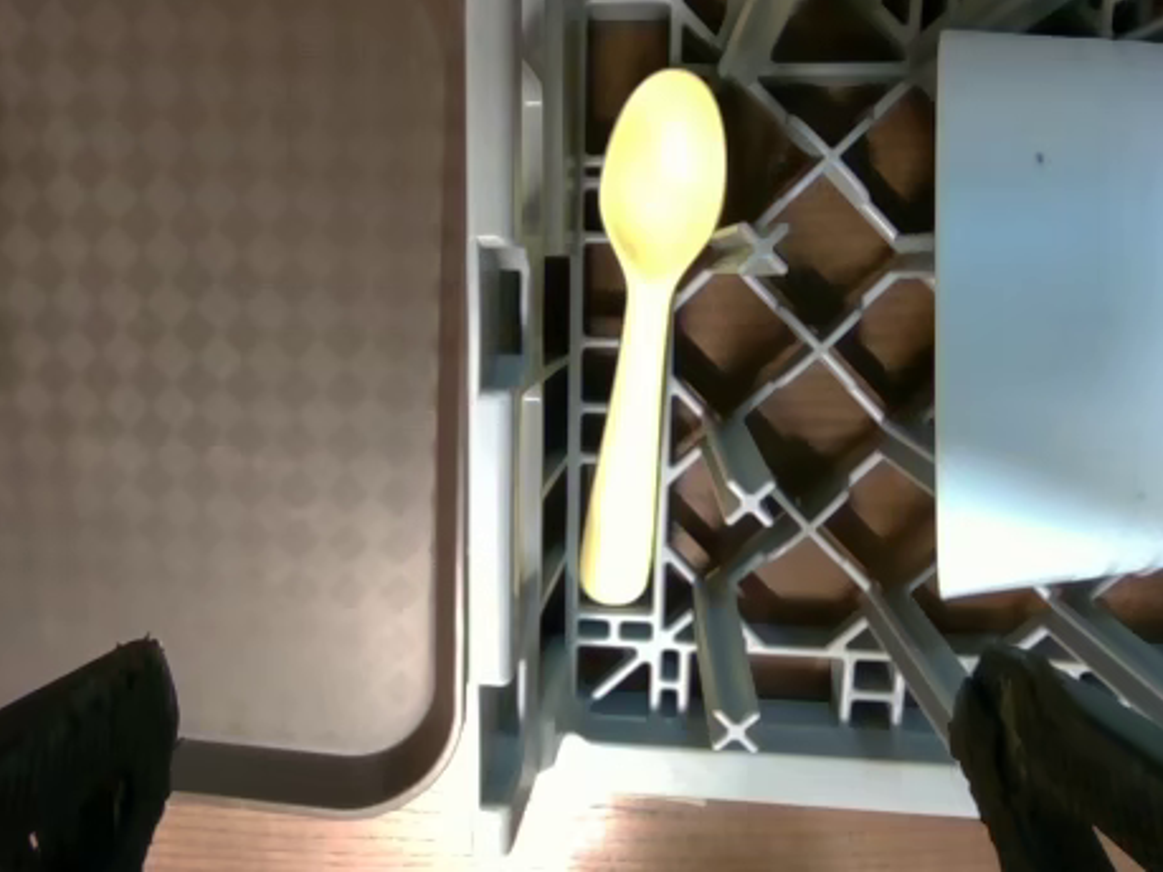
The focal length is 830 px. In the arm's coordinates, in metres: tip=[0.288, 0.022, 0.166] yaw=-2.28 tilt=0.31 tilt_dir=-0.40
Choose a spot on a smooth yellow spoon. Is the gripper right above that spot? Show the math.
Smooth yellow spoon: pixel (662, 178)
Where the gripper would land: (609, 462)
Gap right in the image: about 0.014 m
Gap up in the image: about 0.078 m
Image right, in the arm's axes = (cos(yaw), sin(yaw)) = (cos(-2.28), sin(-2.28)) = (-0.651, -0.759)
Image up, in the arm's axes = (-sin(yaw), cos(yaw)) = (0.759, -0.651)
Move = gap right * image right + gap up * image up = 0.014 * (-0.651, -0.759) + 0.078 * (0.759, -0.651) = (0.050, -0.061) m
New position = tip + move = (0.288, 0.022) + (0.050, -0.061) = (0.338, -0.039) m
Length of the move = sqrt(0.050^2 + (-0.061)^2) = 0.079 m
Lined up (within 0.02 m)? 0.079 >= 0.02, so no
